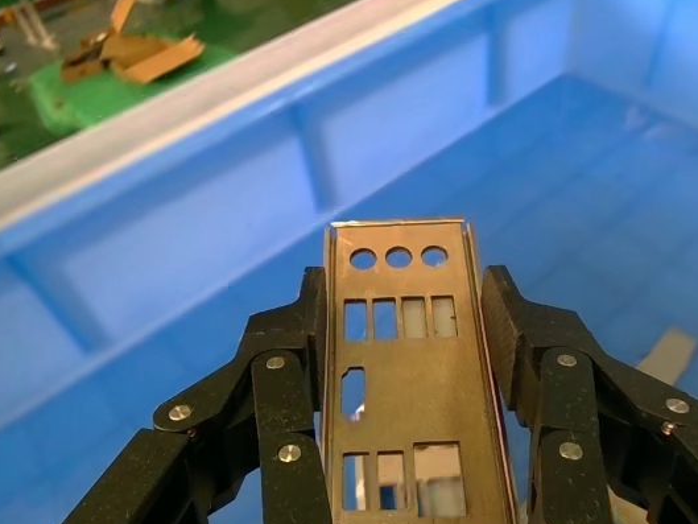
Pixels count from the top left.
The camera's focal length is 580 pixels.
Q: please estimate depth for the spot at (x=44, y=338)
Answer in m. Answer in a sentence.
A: Relative to the camera, the spot at (x=44, y=338) sits at a depth of 0.218 m.
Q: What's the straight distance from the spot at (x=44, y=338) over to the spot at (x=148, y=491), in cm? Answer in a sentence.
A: The estimated distance from the spot at (x=148, y=491) to the spot at (x=44, y=338) is 15.4 cm.
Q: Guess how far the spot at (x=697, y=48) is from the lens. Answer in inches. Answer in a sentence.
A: The spot at (x=697, y=48) appears at a camera distance of 11.1 in.
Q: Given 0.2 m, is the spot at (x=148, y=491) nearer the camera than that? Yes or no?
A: yes
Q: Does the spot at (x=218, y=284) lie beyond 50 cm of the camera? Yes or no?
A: no
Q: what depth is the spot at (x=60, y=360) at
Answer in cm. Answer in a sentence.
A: The camera sees the spot at (x=60, y=360) at a depth of 22.7 cm.
